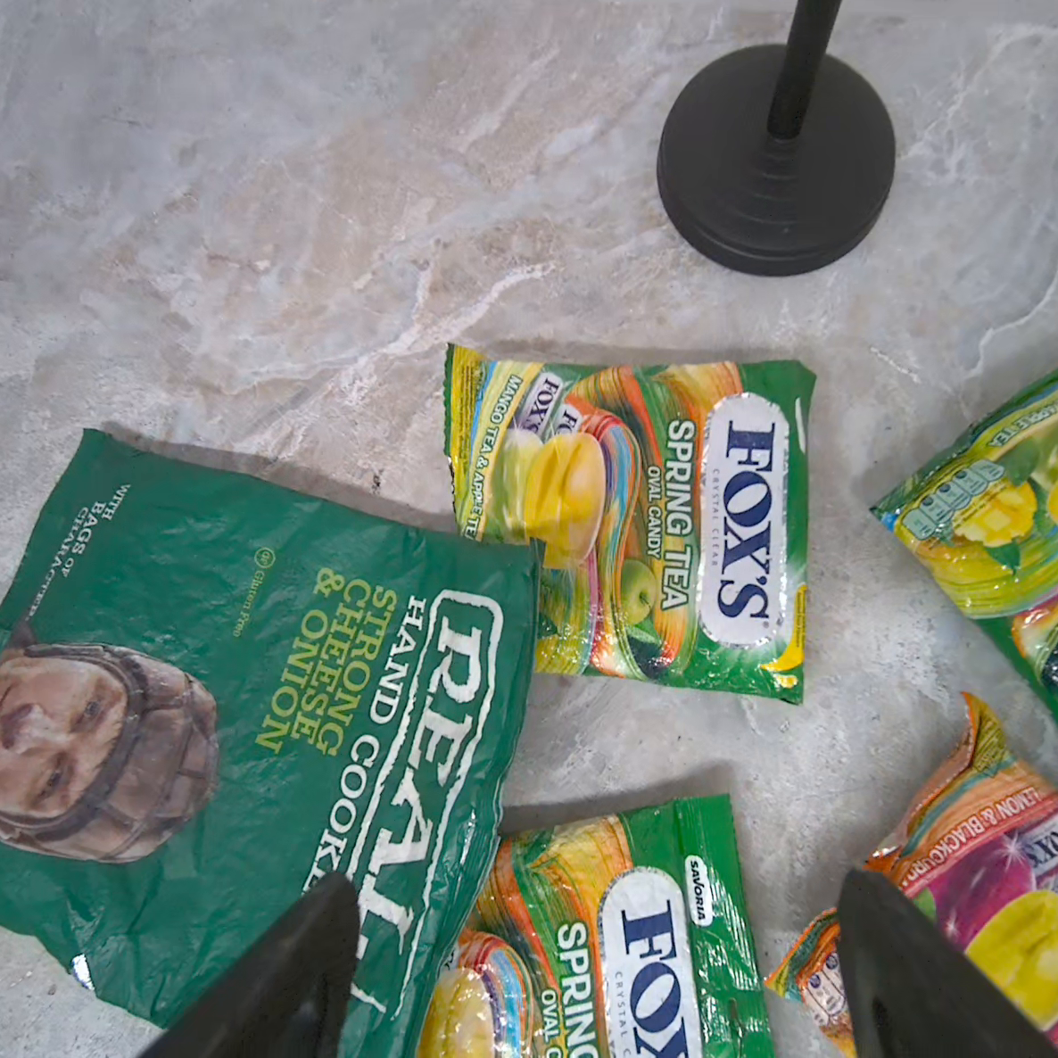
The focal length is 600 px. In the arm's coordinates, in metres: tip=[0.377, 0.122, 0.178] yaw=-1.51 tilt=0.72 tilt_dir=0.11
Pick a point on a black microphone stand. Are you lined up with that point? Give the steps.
Black microphone stand: pixel (776, 164)
Where the gripper would land if lowered vertically: (621, 789)
Offset right in the image ≈ 0.074 m
Offset up in the image ≈ 0.267 m
Image right, in the arm's axes = (cos(yaw), sin(yaw)) = (cos(-1.51), sin(-1.51)) = (0.061, -0.998)
Image up, in the arm's axes = (-sin(yaw), cos(yaw)) = (0.998, 0.061)
Move = offset right × image right + offset up × image up = 0.074 × (0.061, -0.998) + 0.267 × (0.998, 0.061) = (0.271, -0.058) m
Target = tip + move = (0.377, 0.122) + (0.271, -0.058) = (0.648, 0.064) m
Length of the move = √(0.271² + (-0.058)²) = 0.277 m
Lined up (within 0.02 m)? 0.277 ≥ 0.02, so no
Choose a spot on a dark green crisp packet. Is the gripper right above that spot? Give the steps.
Dark green crisp packet: pixel (214, 693)
Where the gripper would land if lowered vertically: (621, 789)
Offset right in the image ≈ -0.167 m
Offset up in the image ≈ 0.035 m
Image right, in the arm's axes = (cos(yaw), sin(yaw)) = (cos(-1.51), sin(-1.51)) = (0.061, -0.998)
Image up, in the arm's axes = (-sin(yaw), cos(yaw)) = (0.998, 0.061)
Move = offset right × image right + offset up × image up = -0.167 × (0.061, -0.998) + 0.035 × (0.998, 0.061) = (0.025, 0.169) m
Target = tip + move = (0.377, 0.122) + (0.025, 0.169) = (0.402, 0.291) m
Length of the move = √(0.025² + 0.169²) = 0.171 m
Lined up (within 0.02 m)? 0.171 ≥ 0.02, so no
